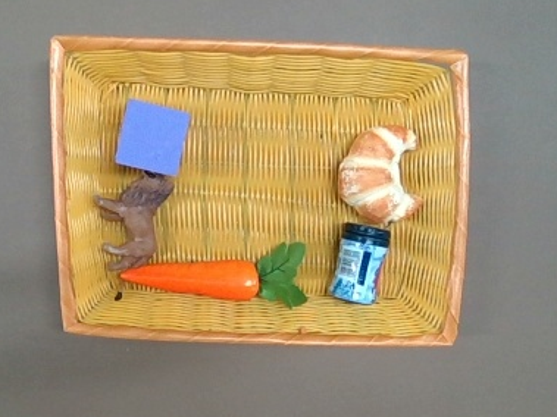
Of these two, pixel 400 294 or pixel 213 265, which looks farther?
pixel 400 294

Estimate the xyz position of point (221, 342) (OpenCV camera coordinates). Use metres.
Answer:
(-0.057, 0.133, 0.554)

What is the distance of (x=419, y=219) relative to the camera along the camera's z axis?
2.021 feet

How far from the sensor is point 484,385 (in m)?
0.65

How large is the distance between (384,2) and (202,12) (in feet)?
0.62

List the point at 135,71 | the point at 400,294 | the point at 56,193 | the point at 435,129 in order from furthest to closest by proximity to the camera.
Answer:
the point at 400,294
the point at 435,129
the point at 135,71
the point at 56,193

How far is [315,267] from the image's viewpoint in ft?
2.03

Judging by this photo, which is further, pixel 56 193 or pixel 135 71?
pixel 135 71

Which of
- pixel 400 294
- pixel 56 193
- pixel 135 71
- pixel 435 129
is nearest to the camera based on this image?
pixel 56 193

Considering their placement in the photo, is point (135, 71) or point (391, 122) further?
point (391, 122)

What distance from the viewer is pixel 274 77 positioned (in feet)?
1.88

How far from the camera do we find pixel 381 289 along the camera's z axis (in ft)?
2.06

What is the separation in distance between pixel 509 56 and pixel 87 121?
0.45m

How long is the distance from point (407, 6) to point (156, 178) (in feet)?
1.04

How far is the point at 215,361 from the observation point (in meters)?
0.61

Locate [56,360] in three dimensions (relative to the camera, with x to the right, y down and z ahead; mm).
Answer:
(-243, 166, 593)

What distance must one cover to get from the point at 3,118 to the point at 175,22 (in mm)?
205

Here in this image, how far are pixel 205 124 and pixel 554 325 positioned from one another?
1.466 feet

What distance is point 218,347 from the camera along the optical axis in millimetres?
613

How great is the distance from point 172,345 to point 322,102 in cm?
30.6

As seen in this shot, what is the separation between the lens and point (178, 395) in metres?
0.61

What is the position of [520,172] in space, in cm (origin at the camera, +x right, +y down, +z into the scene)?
(26.0, -3.8, 64.3)

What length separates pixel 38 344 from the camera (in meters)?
0.59
